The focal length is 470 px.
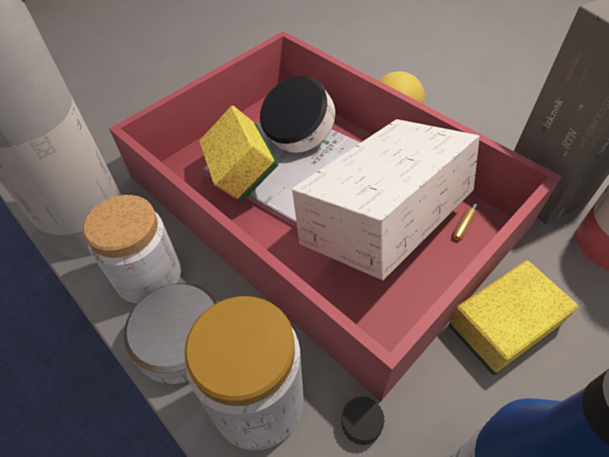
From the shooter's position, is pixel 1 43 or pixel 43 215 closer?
pixel 1 43

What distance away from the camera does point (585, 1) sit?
30.81 inches

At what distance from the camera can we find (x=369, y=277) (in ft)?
1.524

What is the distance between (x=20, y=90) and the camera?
1.124 ft

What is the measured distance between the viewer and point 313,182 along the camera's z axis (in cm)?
41.1

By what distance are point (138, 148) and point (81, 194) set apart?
3.05 inches

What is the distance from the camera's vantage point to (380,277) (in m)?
0.386

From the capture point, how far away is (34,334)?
1.141m

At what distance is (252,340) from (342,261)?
0.135 m

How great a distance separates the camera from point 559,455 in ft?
0.663

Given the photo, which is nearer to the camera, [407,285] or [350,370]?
[350,370]

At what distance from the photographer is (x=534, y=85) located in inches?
25.56

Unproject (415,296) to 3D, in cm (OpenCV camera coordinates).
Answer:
(10.7, 6.6, 45.1)

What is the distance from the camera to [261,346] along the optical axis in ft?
0.974

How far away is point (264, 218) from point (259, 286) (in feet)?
0.305

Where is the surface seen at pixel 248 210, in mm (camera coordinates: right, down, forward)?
(-62, -20, 520)

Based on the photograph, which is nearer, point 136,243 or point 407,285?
point 136,243

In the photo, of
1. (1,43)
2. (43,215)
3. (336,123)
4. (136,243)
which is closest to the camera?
(1,43)

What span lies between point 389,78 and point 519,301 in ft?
0.988

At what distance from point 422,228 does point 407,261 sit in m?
0.069

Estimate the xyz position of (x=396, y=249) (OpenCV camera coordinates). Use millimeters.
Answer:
(76, 17, 387)

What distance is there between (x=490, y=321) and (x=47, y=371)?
105.2 centimetres

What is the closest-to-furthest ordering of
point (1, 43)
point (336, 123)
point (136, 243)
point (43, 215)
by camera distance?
point (1, 43) → point (136, 243) → point (43, 215) → point (336, 123)
